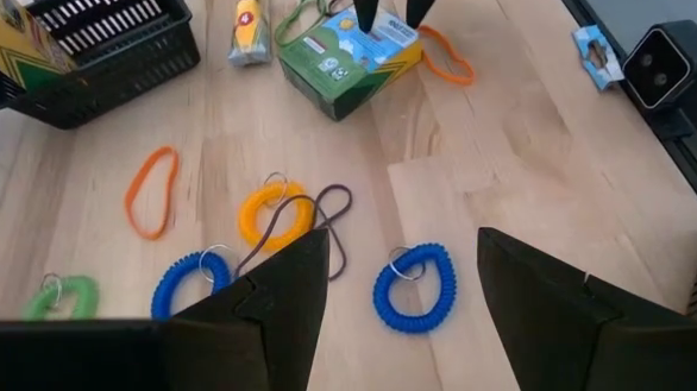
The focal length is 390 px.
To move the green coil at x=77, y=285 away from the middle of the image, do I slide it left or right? left
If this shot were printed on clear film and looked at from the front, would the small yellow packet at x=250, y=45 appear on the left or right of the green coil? right
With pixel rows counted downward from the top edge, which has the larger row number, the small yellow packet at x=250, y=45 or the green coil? the green coil
